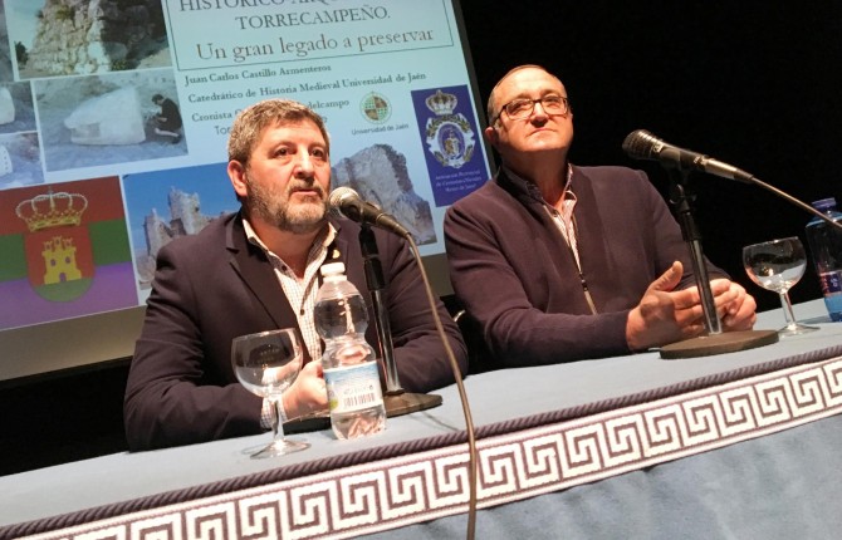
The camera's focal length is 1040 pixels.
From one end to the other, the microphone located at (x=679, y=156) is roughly eighteen centimetres.
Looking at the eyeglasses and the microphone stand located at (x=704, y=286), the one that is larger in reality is the microphone stand.
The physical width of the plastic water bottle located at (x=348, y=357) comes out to six centimetres.
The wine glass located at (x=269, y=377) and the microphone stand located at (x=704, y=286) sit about fifty-six centimetres from each other.
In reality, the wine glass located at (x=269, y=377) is seven centimetres wide.
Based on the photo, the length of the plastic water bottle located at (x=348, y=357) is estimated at twenty centimetres.
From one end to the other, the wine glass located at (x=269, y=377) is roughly fourteen centimetres.
